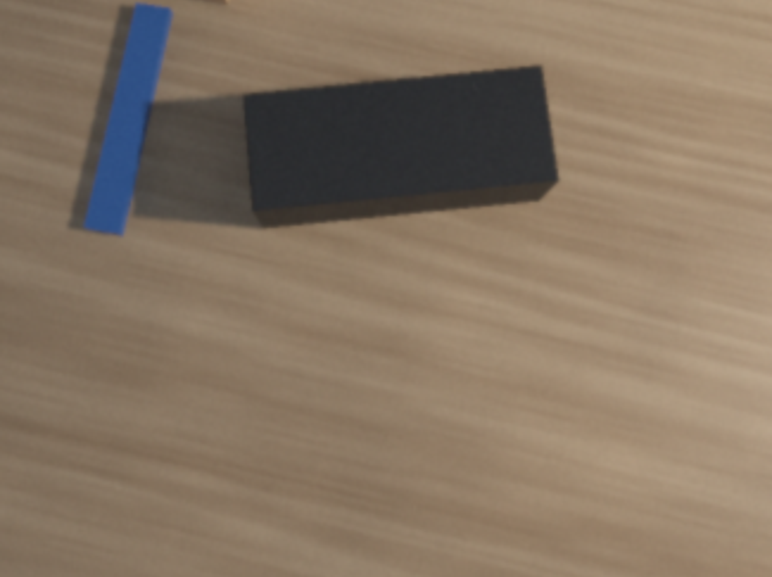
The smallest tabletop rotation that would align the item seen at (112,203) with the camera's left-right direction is 81 degrees.
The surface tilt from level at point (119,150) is 0 degrees.
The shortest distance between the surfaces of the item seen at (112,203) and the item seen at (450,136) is 3 centimeters.
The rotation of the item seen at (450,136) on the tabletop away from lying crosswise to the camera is 6 degrees.
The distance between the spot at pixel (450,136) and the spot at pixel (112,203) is 10 centimeters.
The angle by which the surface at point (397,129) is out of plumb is 90 degrees.
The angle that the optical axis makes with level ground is 84 degrees.
